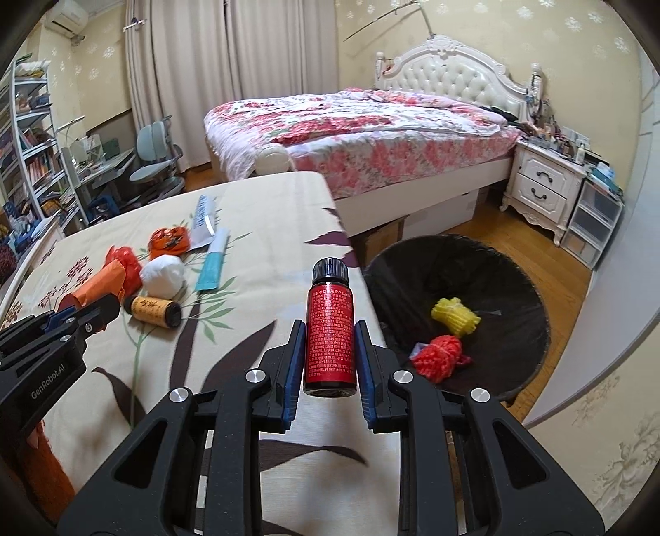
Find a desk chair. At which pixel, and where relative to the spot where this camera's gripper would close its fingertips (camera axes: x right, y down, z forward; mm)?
(156, 152), offset (-1707, -1152, 1753)

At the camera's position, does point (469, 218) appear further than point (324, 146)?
Yes

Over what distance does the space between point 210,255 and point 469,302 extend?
0.400 metres

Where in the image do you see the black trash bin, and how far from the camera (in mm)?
(495,264), 350 mm

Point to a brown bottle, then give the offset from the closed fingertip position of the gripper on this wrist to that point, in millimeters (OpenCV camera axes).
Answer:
(153,311), offset (-152, 2, 47)

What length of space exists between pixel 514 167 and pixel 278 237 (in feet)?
5.843

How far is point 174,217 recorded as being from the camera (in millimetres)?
346

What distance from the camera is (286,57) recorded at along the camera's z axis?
7.248 ft

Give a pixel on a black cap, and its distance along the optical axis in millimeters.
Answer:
(330, 271), 135 millimeters

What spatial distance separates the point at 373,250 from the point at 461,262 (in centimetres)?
71.5

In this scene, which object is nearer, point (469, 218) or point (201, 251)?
point (201, 251)

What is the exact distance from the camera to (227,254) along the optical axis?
0.867 ft

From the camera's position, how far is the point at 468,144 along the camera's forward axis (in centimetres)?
99.0

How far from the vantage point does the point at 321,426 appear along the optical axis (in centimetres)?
13.8

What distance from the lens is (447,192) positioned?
3.691 ft

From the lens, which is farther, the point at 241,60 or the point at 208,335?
the point at 241,60

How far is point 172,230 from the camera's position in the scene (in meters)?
0.244

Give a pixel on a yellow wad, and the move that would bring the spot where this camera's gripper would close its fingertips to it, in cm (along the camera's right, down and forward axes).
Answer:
[453, 315], offset (18.9, 4.0, 22.8)

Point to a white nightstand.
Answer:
(548,185)

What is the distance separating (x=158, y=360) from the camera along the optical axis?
165 mm

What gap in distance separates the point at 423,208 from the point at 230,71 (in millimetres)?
2574

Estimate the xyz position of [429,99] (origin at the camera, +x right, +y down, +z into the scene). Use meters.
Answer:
(0.692, -1.168, 1.415)

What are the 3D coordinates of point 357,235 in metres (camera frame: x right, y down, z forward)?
(0.107, -0.126, 1.044)
